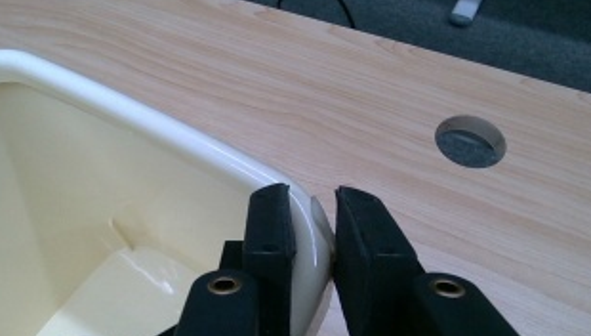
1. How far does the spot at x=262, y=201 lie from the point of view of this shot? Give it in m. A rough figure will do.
0.09 m
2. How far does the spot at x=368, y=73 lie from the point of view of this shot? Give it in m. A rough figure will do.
0.36 m
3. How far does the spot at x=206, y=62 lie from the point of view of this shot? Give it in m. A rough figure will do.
0.37 m
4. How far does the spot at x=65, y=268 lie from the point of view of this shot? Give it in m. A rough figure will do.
0.23 m
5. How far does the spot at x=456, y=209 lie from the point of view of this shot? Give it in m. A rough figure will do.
0.28 m
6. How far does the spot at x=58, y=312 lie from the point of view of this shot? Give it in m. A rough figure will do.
0.24 m
